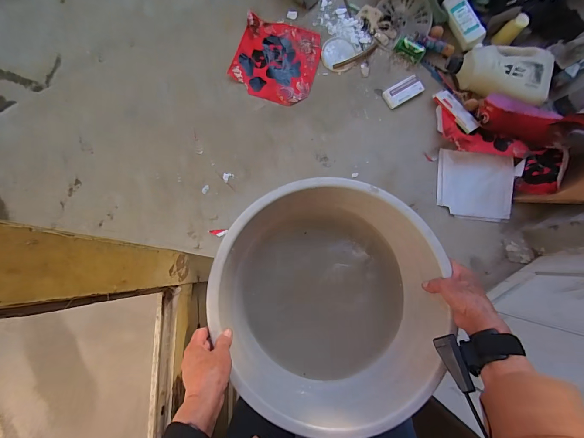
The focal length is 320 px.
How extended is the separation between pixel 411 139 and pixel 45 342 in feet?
4.899

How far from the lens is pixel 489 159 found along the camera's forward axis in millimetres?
1169

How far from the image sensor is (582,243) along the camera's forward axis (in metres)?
0.927

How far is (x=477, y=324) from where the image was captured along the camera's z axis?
1.315 ft

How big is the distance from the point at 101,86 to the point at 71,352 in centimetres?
98.3

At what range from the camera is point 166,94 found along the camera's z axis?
1223 mm

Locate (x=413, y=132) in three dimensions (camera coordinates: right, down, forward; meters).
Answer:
(0.463, -0.331, 1.217)

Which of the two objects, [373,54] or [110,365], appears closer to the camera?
[110,365]

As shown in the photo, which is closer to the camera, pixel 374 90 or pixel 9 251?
pixel 9 251

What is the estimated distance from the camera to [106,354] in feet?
3.679

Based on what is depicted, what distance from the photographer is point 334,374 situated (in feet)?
1.805

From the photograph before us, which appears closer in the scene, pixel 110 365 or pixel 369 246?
pixel 369 246

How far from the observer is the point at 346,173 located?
1.210m

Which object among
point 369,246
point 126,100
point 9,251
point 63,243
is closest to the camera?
point 9,251

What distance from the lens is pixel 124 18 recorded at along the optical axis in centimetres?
129.5

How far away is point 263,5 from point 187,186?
31.46 inches

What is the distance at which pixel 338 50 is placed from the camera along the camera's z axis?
4.166ft

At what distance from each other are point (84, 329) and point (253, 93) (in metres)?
1.058

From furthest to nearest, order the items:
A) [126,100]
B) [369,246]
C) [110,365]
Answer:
1. [126,100]
2. [110,365]
3. [369,246]

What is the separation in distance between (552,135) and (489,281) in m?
0.531

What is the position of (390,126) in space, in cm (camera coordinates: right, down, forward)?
(38.1, -36.0, 123.0)

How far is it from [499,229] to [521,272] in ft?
0.543

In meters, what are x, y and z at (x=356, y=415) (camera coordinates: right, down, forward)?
(0.092, 0.279, 0.453)
